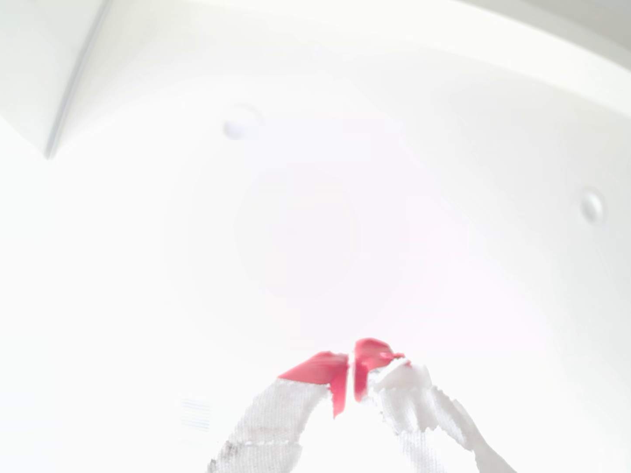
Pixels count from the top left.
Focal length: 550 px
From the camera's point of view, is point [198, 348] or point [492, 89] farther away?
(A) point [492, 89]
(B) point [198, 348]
A
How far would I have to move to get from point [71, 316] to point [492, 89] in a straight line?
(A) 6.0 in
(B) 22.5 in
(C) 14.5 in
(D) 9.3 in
D
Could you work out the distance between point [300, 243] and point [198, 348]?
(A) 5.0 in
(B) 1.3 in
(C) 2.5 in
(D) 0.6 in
C
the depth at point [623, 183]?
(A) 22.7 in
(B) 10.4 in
B
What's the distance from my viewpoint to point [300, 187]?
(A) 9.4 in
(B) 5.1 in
A
